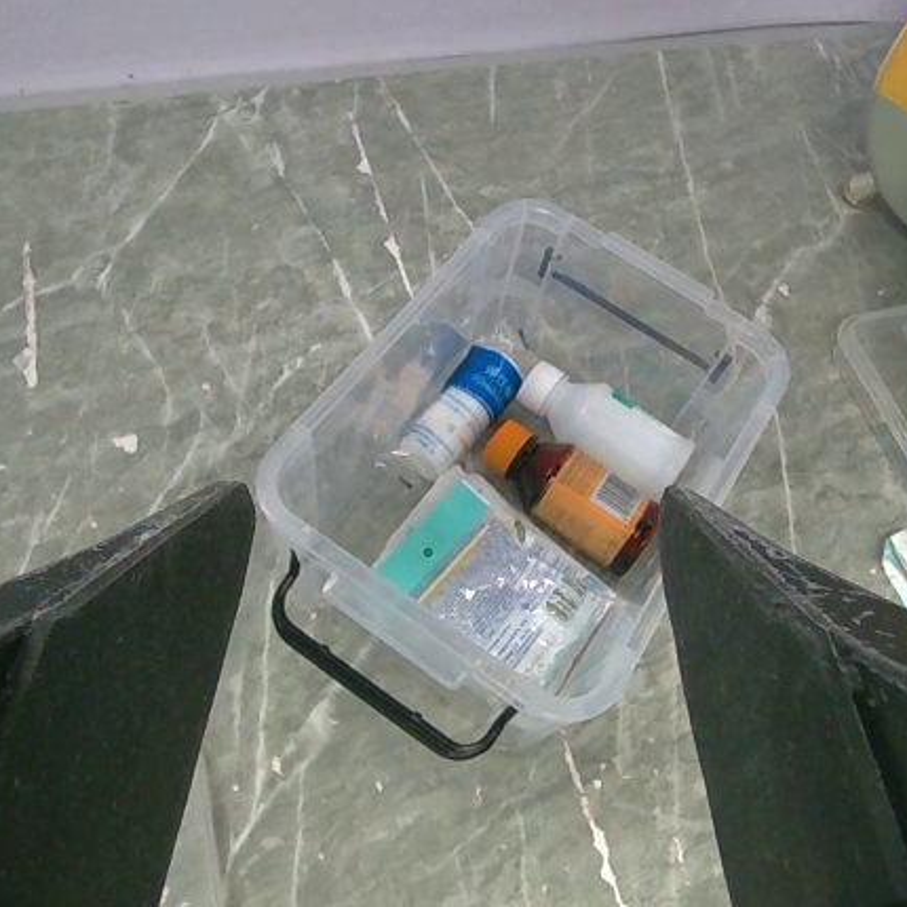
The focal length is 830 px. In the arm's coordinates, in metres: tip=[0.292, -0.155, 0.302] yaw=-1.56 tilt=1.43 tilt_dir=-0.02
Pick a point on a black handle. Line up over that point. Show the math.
Black handle: at (395, 711)
Spot straight below the gripper: (387, 761)
Gap right in the picture ≈ -0.002 m
Gap up in the picture ≈ 0.009 m
Picture right, in the arm's axes = (cos(yaw), sin(yaw)) = (cos(-1.56), sin(-1.56)) = (0.011, -1.000)
Picture up, in the arm's axes = (-sin(yaw), cos(yaw)) = (1.000, 0.011)
Move = gap right · picture right + gap up · picture up = -0.002 · (0.011, -1.000) + 0.009 · (1.000, 0.011) = (0.009, 0.002) m
New position = tip + move = (0.292, -0.155) + (0.009, 0.002) = (0.301, -0.153) m
Distance to move = √(0.009² + 0.002²) = 0.009 m
Lined up already (within 0.02 m)? 0.009 < 0.02, so yes
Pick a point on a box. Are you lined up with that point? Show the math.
Box: at (597, 306)
Spot straight below the gripper: (387, 761)
Gap right in the picture ≈ 0.094 m
Gap up in the picture ≈ 0.225 m
Picture right, in the arm's axes = (cos(yaw), sin(yaw)) = (cos(-1.56), sin(-1.56)) = (0.011, -1.000)
Picture up, in the arm's axes = (-sin(yaw), cos(yaw)) = (1.000, 0.011)
Move = gap right · picture right + gap up · picture up = 0.094 · (0.011, -1.000) + 0.225 · (1.000, 0.011) = (0.226, -0.092) m
New position = tip + move = (0.292, -0.155) + (0.226, -0.092) = (0.518, -0.247) m
Distance to move = √(0.226² + (-0.092)²) = 0.244 m
Lined up (within 0.02 m)? 0.244 ≥ 0.02, so no
